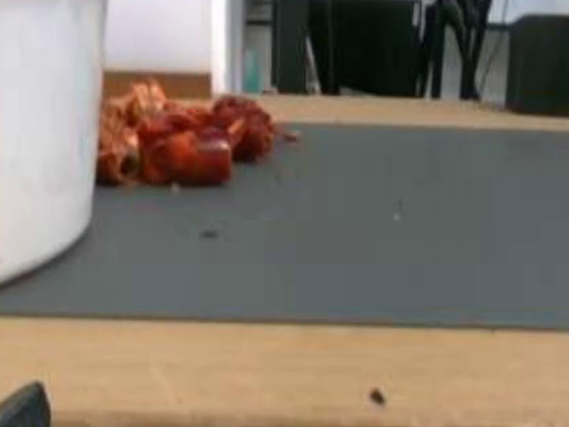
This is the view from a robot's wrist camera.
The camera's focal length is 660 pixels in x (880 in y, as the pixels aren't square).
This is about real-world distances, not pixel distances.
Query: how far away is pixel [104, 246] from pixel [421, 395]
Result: Approximately 15.2 cm.
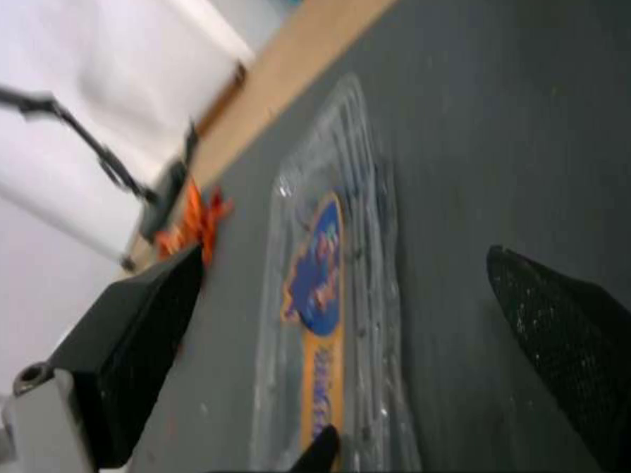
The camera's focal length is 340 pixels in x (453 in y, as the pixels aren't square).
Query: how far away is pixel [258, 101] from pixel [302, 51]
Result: Approximately 10.0 cm.
